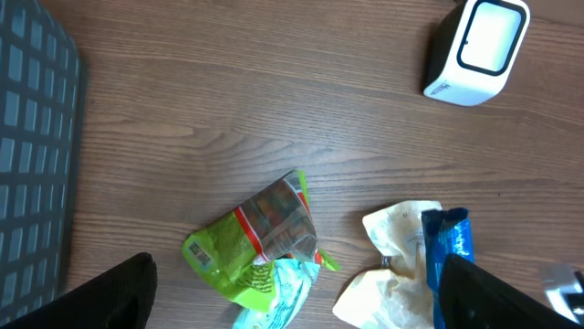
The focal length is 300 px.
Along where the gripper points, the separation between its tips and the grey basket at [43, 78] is 21.0 cm.
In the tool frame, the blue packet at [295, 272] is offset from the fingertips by 0.2 cm right, 18.9 cm down and 18.2 cm forward.
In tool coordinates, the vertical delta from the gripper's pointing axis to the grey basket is 2.5 cm up.
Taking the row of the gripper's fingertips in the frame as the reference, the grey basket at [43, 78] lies above it.
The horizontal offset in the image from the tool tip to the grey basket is 23.3 cm left.
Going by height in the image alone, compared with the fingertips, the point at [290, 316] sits lower.
